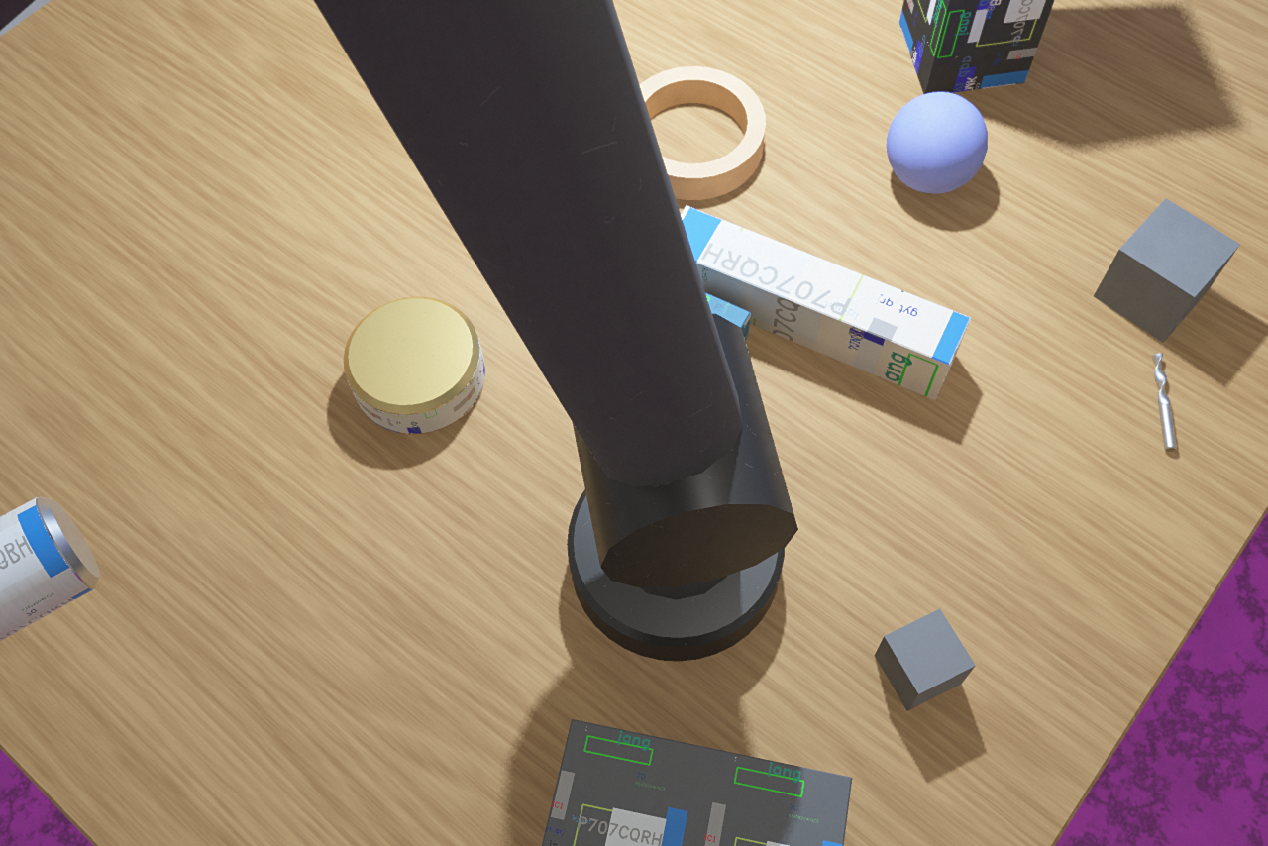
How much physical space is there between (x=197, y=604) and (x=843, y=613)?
0.379 m

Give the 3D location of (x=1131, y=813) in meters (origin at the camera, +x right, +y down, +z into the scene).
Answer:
(0.526, 0.413, 1.301)

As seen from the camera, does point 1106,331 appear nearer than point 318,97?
Yes

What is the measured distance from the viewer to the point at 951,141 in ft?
2.617

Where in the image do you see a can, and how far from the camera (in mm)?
[414,365], 758 mm

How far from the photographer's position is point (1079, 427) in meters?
0.766

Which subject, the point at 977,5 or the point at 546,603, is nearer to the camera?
the point at 546,603

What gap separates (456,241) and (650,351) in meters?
0.430

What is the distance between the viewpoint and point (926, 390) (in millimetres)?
772

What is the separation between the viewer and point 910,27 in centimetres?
90.0

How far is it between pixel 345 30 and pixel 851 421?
52.2cm

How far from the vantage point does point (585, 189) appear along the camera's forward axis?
358 mm

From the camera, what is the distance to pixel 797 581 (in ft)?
2.375

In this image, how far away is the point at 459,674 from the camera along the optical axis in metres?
0.703

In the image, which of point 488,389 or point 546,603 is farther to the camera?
point 488,389

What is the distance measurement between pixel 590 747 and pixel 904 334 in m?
0.318

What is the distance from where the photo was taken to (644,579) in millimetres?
600

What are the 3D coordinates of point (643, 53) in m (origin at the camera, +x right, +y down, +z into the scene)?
(0.007, -0.275, 0.919)
